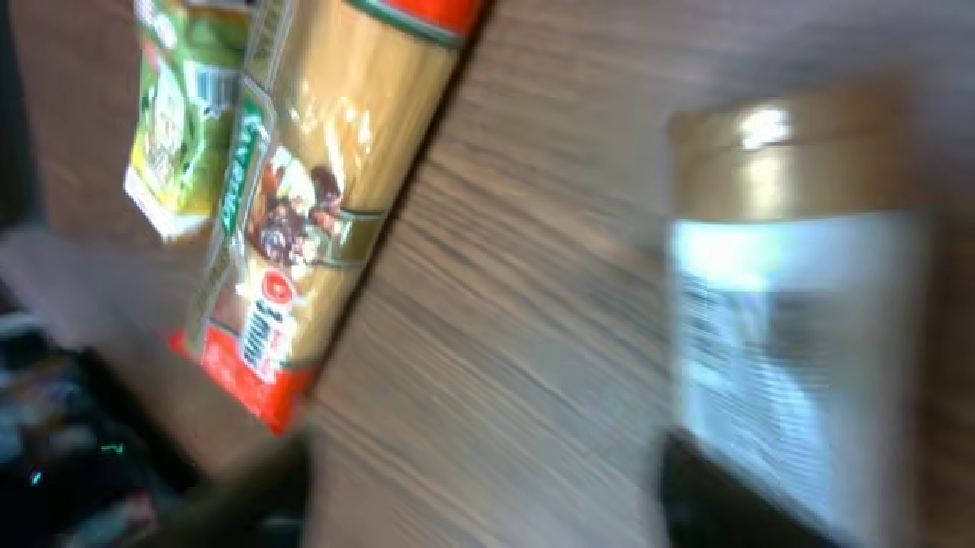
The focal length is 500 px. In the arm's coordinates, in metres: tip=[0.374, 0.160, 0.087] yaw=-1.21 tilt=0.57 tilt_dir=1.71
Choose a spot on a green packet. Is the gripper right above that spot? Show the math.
Green packet: at (191, 31)
Going straight down, the gripper lands at: (628, 304)
Offset right in the image ≈ -0.186 m
Offset up in the image ≈ 0.096 m
Image right, in the arm's axes = (cos(yaw), sin(yaw)) = (cos(-1.21), sin(-1.21)) = (0.353, -0.936)
Image up, in the arm's axes = (-sin(yaw), cos(yaw)) = (0.936, 0.353)
Move = offset right × image right + offset up × image up = -0.186 × (0.353, -0.936) + 0.096 × (0.936, 0.353) = (0.024, 0.208) m
New position = tip + move = (0.374, 0.160) + (0.024, 0.208) = (0.398, 0.368) m
Distance to move = √(0.024² + 0.208²) = 0.209 m
Lined up (within 0.02 m)? 0.209 ≥ 0.02, so no
